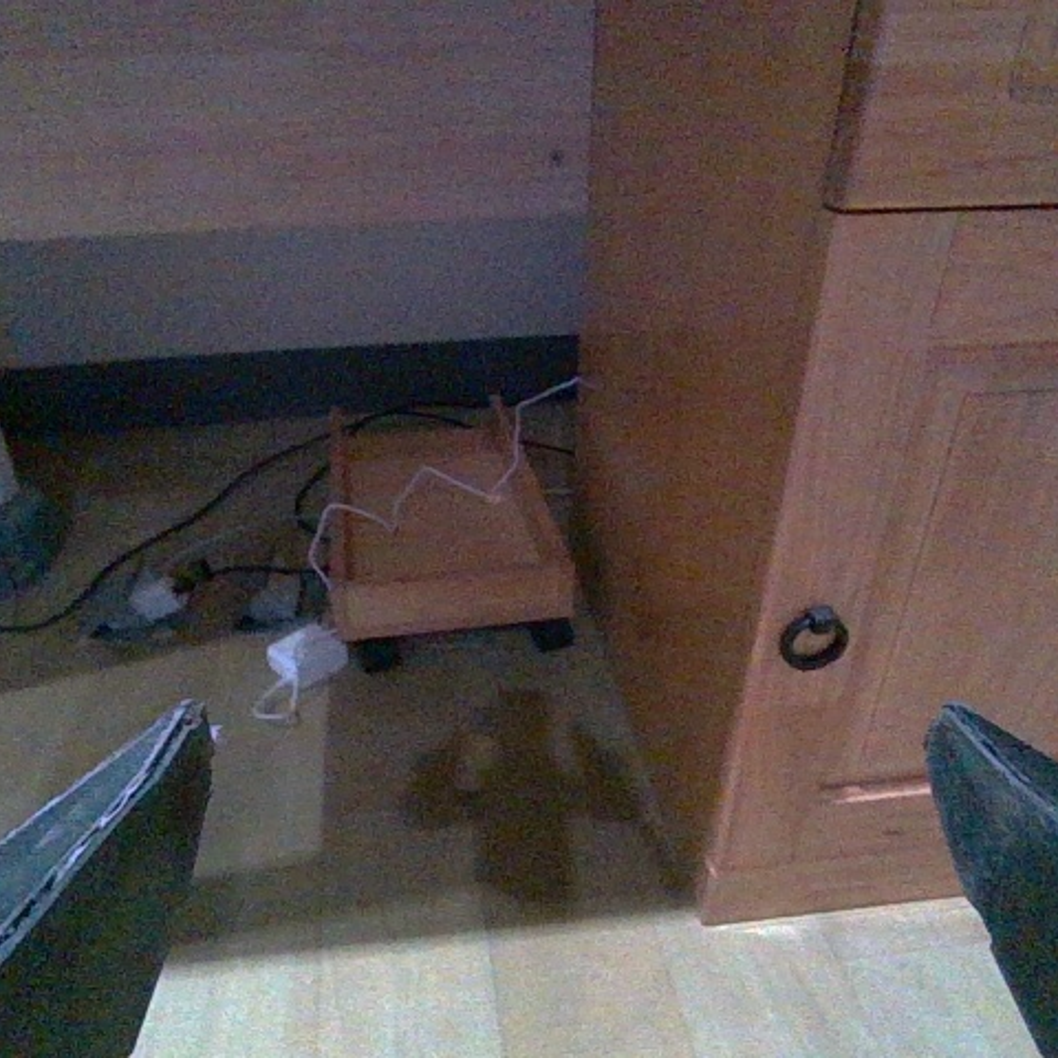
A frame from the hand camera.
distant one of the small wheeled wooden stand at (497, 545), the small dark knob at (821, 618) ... small wheeled wooden stand
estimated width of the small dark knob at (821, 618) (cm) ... 3.8
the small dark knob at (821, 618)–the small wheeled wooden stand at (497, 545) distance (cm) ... 54.8
